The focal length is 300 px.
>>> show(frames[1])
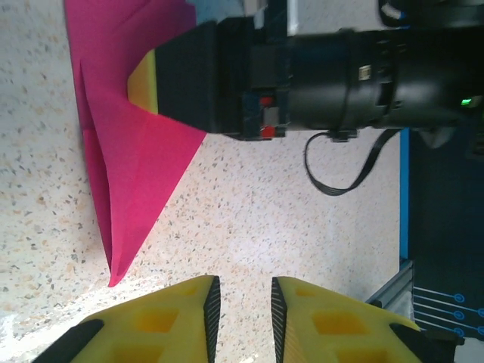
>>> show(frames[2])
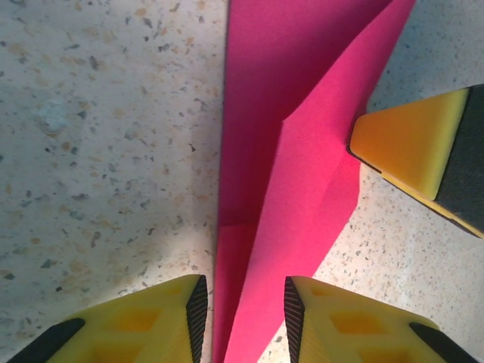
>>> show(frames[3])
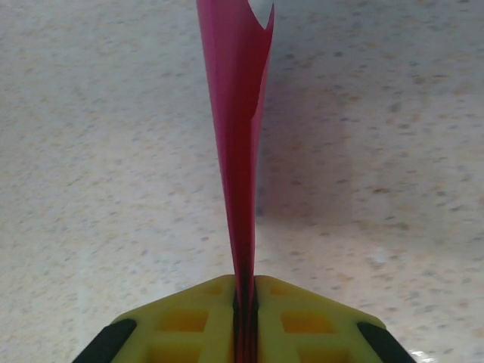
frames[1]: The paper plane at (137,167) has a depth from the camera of 7.6 inches.
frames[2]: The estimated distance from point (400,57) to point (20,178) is 7.8 inches.
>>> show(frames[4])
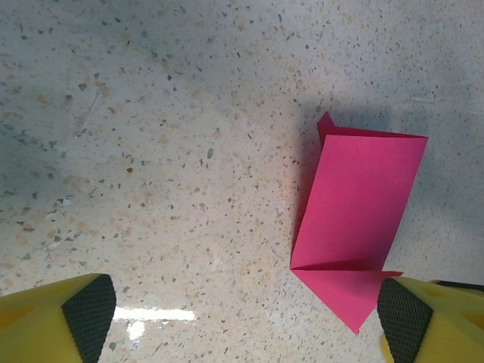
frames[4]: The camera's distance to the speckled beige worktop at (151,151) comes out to 5.3 inches.
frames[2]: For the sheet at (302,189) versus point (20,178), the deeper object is the sheet at (302,189).
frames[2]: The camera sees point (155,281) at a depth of 4.1 inches.
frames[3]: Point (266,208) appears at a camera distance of 6.5 inches.
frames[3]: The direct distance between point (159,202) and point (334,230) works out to 4.6 inches.
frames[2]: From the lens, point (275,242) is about 4.6 inches away.
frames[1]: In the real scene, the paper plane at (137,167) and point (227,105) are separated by 3.0 inches, point to point.
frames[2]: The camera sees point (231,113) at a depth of 4.4 inches.
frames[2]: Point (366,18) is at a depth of 5.7 inches.
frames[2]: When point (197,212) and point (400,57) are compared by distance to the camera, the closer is point (197,212).
